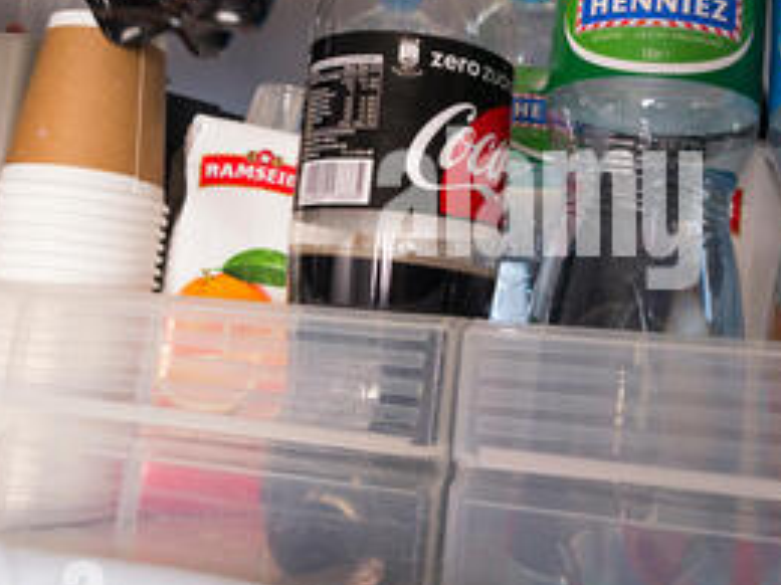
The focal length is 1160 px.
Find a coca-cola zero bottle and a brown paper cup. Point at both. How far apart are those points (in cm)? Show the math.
Coca-cola zero bottle: pixel (405, 110), depth ≈ 44.2 cm
Brown paper cup: pixel (94, 104), depth ≈ 48.0 cm
Gap in the image plane ≈ 13.3 cm
Depth gap = 48.0 − 44.2 = 3.8 cm
Straight-line distance = √(gap in the image plane² + depth gap²) = √(13.3² + 3.8²) = 13.8 cm
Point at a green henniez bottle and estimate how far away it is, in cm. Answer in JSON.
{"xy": [655, 85], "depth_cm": 49.7}
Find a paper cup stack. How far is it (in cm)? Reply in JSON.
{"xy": [79, 248], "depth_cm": 46.2}
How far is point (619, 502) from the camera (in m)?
0.375
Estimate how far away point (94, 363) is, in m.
0.415
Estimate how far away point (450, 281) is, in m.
0.465
